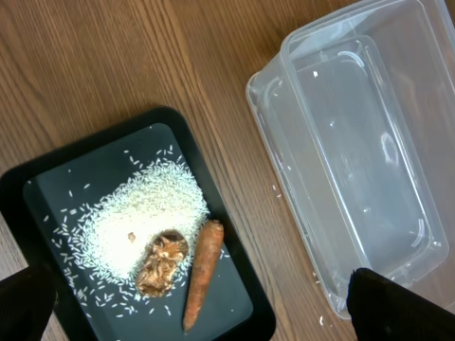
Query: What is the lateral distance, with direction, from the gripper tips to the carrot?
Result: Right by 9 mm
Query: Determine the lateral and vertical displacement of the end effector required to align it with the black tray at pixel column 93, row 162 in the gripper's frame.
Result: Left by 115 mm; down by 61 mm
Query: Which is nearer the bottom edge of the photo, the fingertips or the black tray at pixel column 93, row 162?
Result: The fingertips
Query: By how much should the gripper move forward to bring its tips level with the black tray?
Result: 223 mm
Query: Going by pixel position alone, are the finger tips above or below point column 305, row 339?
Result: Above
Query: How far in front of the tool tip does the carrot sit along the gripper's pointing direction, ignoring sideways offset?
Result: 194 mm
